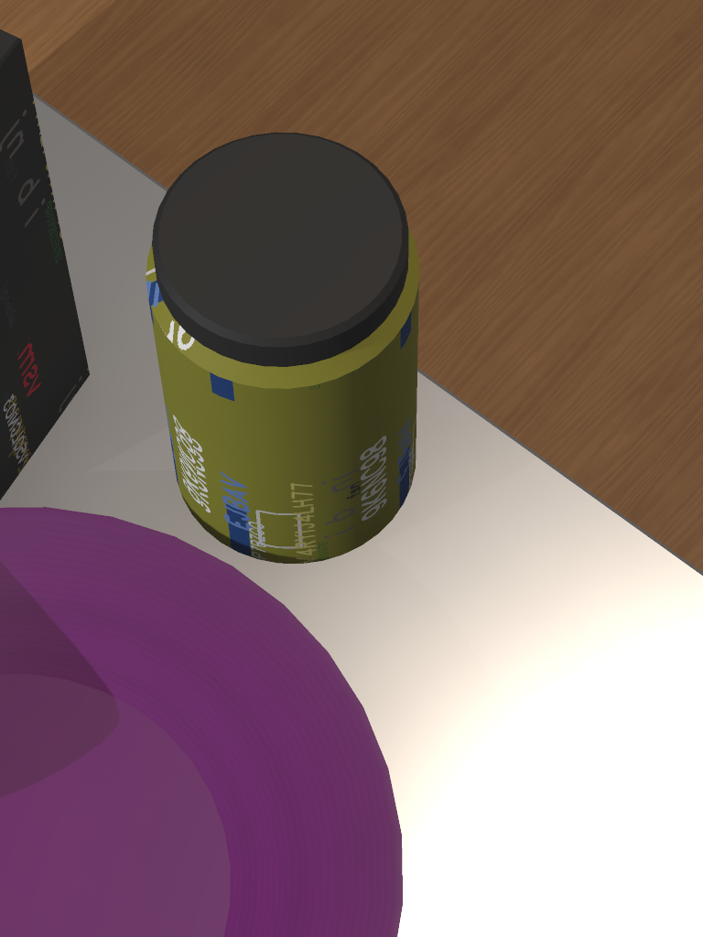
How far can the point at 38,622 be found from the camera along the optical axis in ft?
2.746

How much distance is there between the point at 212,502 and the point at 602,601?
134 millimetres

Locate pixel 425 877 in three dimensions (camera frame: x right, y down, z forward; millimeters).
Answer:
(23, 129, 803)

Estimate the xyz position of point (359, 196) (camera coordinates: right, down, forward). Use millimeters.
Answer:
(2, -80, 755)

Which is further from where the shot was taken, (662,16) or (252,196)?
(662,16)

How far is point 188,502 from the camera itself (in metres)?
0.855

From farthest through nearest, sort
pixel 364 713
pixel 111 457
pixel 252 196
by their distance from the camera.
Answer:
1. pixel 111 457
2. pixel 364 713
3. pixel 252 196

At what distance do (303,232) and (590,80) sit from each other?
109.8cm

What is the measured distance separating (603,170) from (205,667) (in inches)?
39.83

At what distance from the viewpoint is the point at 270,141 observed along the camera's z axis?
76.5cm

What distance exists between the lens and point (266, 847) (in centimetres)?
80.0

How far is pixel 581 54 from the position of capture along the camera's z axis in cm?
182.3

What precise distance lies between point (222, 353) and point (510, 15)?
114.6 centimetres

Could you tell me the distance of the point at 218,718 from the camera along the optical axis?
820mm

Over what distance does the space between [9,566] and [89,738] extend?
0.064 meters

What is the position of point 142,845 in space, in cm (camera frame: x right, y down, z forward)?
(-6.6, 11.9, 80.5)

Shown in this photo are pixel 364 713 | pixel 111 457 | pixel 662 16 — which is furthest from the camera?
pixel 662 16

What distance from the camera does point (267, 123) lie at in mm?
1798

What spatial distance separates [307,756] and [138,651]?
0.067m

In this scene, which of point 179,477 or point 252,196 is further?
point 179,477

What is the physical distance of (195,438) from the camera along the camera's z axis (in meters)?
0.799

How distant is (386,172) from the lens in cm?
177.7

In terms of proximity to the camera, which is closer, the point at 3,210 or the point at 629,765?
the point at 3,210
